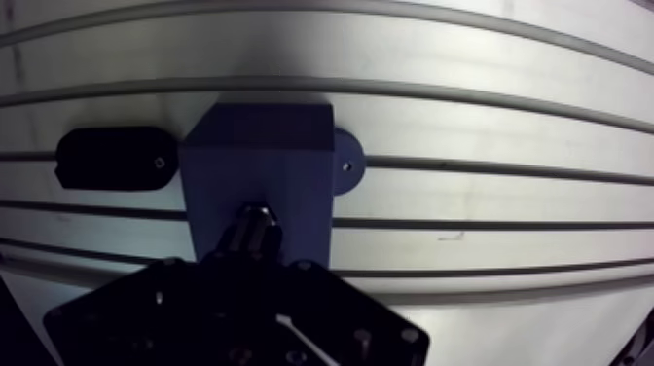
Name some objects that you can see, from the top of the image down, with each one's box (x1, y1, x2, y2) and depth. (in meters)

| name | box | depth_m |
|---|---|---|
| blue box | [179, 104, 335, 267] | 0.168 |
| black plastic part | [55, 127, 178, 191] | 0.229 |

